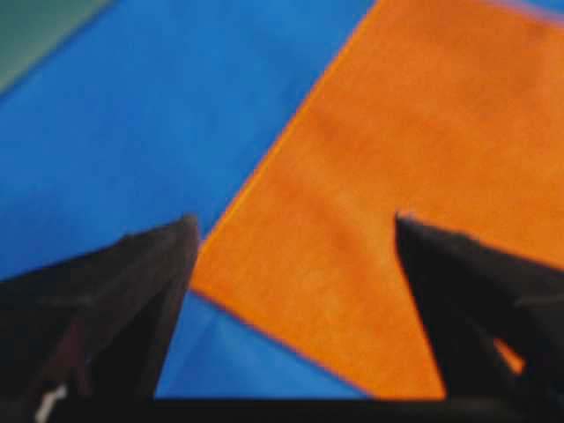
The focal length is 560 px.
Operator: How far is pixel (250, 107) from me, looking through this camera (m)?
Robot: 0.340
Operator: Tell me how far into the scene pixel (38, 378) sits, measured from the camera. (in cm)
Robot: 8.9
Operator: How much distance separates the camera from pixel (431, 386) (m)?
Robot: 0.262
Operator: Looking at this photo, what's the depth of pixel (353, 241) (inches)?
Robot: 11.7
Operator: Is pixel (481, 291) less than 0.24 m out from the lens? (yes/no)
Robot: yes
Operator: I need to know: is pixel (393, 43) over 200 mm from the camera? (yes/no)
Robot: yes
